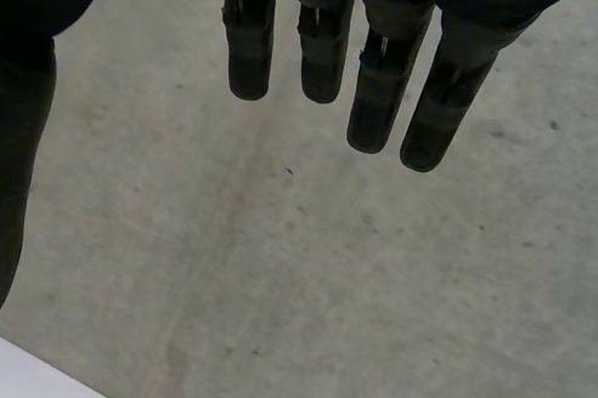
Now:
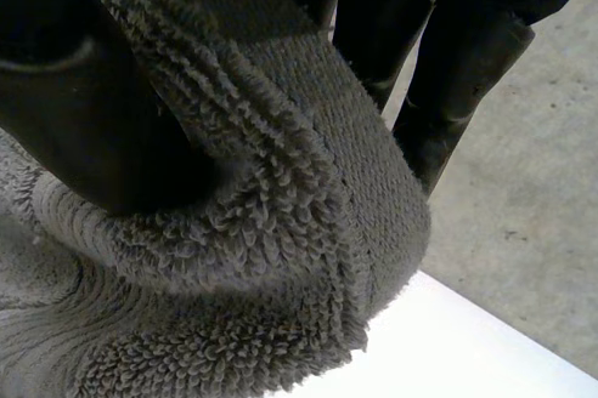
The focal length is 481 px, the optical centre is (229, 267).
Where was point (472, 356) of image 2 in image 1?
out of view
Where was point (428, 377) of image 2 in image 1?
out of view
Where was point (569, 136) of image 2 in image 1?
[456, 388]
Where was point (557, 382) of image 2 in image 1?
out of view
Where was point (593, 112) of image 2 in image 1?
[471, 366]
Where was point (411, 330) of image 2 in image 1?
out of view
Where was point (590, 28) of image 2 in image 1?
[448, 295]
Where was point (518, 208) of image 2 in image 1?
out of view
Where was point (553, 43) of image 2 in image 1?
[422, 306]
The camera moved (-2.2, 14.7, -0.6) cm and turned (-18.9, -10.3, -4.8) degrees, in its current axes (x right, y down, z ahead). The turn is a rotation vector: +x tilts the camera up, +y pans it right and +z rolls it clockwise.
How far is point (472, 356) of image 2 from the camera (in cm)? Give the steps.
In image 1: out of view, so can't triangulate
Estimated depth ≈ 53.9 cm
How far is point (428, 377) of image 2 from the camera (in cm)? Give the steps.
In image 1: out of view, so can't triangulate
Estimated depth ≈ 47.8 cm
